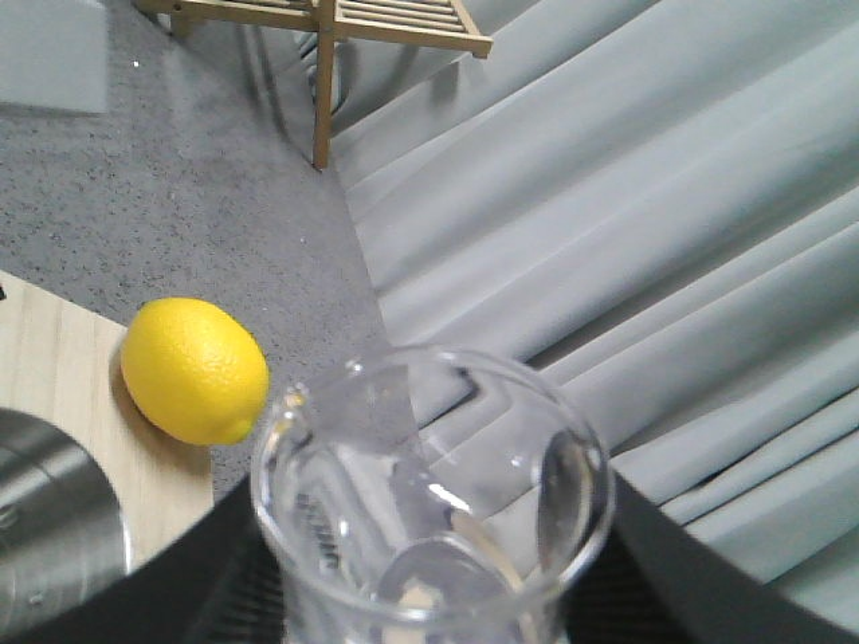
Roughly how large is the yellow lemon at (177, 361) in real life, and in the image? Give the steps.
True size ≈ 7.8 cm
Endpoints: (126, 334), (262, 407)
Size in pixels = √((262 - 126)² + (407 - 334)²) = 154 px
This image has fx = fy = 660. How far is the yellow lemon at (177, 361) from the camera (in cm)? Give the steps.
Depth = focal length × true size / size in pixels = 660 × 7.8 / 154 = 33.4 cm
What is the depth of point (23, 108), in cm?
12.2
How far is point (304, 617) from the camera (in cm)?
8.3
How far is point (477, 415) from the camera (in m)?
0.116
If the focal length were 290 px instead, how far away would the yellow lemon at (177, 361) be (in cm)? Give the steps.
Depth = focal length × true size / size in pixels = 290 × 7.8 / 154 = 14.7 cm
